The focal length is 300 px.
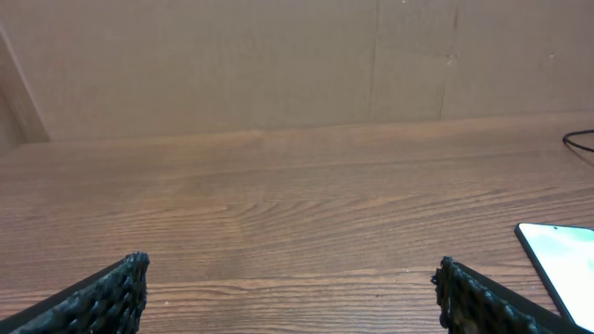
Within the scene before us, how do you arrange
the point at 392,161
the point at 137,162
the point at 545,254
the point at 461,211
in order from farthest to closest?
the point at 137,162
the point at 392,161
the point at 461,211
the point at 545,254

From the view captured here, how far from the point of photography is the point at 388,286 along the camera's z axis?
0.926 feet

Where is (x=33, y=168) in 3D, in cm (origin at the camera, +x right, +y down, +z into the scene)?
(-46.1, 0.1, 52.2)

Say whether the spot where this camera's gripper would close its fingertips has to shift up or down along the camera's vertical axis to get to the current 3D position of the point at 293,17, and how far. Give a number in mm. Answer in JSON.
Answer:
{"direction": "up", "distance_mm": 289}

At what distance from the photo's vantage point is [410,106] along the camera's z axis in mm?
595

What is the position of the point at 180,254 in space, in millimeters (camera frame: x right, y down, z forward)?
(-129, 95, 330)

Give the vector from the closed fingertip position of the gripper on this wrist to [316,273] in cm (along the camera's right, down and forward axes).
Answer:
(2.0, 7.1, 20.4)

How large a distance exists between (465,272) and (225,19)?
533mm

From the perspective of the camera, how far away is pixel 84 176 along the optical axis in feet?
1.598

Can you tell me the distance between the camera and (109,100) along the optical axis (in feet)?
1.854

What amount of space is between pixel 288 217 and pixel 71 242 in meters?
0.260

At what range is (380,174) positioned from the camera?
44.8cm

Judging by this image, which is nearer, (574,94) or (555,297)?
(555,297)

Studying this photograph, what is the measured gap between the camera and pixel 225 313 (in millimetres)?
267

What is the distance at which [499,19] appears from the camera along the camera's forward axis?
52.5 cm

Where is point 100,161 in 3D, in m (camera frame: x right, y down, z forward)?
(-0.348, -0.010, 0.529)

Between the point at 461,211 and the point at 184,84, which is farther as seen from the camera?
the point at 184,84

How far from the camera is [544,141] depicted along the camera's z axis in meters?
0.510

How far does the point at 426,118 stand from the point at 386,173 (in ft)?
0.762

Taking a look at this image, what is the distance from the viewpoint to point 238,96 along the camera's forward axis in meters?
0.572

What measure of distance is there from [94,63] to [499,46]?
2.404ft

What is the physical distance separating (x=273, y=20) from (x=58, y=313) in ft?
1.734

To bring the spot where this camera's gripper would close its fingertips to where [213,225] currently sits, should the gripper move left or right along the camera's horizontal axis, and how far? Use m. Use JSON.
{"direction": "left", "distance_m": 0.101}

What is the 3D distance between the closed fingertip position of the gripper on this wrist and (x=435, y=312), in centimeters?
22.1

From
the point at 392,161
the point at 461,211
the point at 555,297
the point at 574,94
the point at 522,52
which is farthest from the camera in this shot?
the point at 574,94

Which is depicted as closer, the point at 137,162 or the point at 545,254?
the point at 545,254

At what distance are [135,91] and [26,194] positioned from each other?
237 mm
